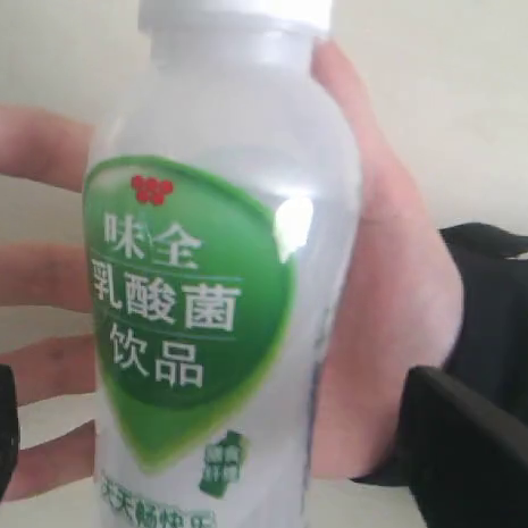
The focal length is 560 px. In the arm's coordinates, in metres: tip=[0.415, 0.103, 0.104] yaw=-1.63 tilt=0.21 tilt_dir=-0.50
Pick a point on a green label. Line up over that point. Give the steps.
Green label: at (192, 281)
Going straight down, the gripper lands at: (204, 399)
Offset right in the image ~ -0.004 m
Offset up in the image ~ 0.029 m
Image right, in the arm's axes = (cos(yaw), sin(yaw)) = (cos(-1.63), sin(-1.63)) = (-0.059, -0.998)
Image up, in the arm's axes = (-sin(yaw), cos(yaw)) = (0.998, -0.059)
Move = offset right * image right + offset up * image up = -0.004 * (-0.059, -0.998) + 0.029 * (0.998, -0.059) = (0.029, 0.002) m
Target = tip + move = (0.415, 0.103) + (0.029, 0.002) = (0.444, 0.105) m
Distance to move = sqrt(0.029**2 + 0.002**2) = 0.029 m
Lined up to begin with (within 0.02 m)? 0.029 >= 0.02, so no
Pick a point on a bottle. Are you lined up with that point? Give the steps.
Bottle: at (223, 192)
Going straight down, the gripper lands at: (204, 399)
Offset right in the image ~ 0.000 m
Offset up in the image ~ 0.045 m
Image right, in the arm's axes = (cos(yaw), sin(yaw)) = (cos(-1.63), sin(-1.63)) = (-0.059, -0.998)
Image up, in the arm's axes = (-sin(yaw), cos(yaw)) = (0.998, -0.059)
Move = offset right * image right + offset up * image up = 0.000 * (-0.059, -0.998) + 0.045 * (0.998, -0.059) = (0.045, -0.003) m
Target = tip + move = (0.415, 0.103) + (0.045, -0.003) = (0.460, 0.100) m
Distance to move = sqrt(0.045**2 + (-0.003)**2) = 0.045 m
Lined up (within 0.02 m)? 0.045 >= 0.02, so no
